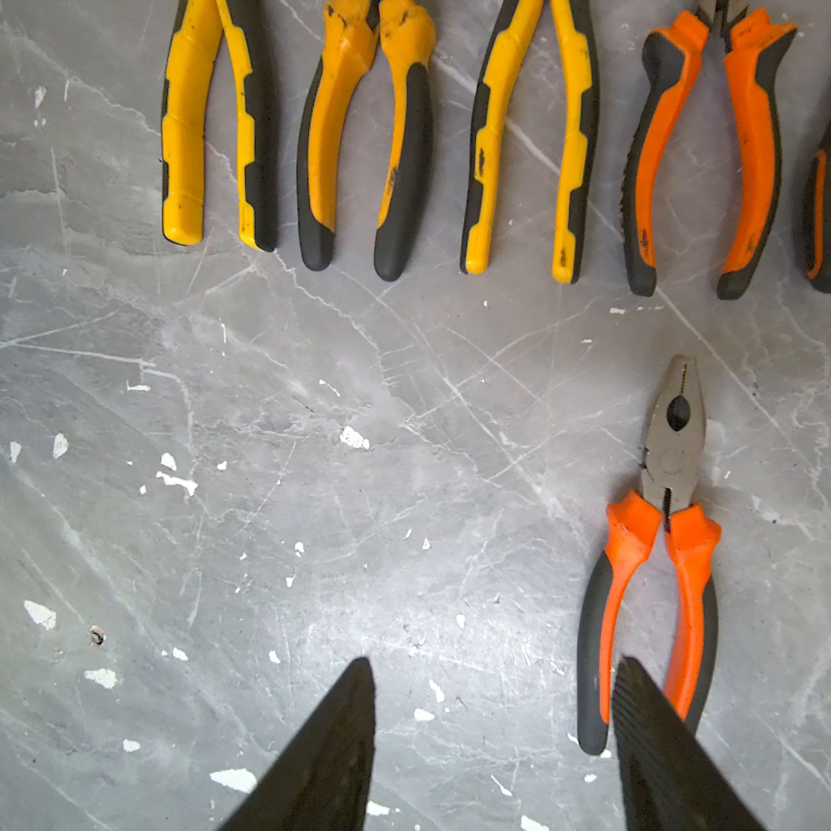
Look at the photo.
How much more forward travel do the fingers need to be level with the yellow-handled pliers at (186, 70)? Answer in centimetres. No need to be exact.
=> 19 centimetres
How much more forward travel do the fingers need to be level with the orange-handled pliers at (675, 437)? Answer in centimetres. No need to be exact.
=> 10 centimetres
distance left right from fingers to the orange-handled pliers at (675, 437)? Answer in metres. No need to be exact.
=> 0.07 metres to the right
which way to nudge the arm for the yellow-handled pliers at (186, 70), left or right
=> Left
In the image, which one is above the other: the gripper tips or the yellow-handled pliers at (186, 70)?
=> The yellow-handled pliers at (186, 70)
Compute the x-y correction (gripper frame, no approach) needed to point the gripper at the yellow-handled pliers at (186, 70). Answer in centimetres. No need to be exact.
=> 14 centimetres to the left; 12 centimetres up
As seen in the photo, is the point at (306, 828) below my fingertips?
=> Yes
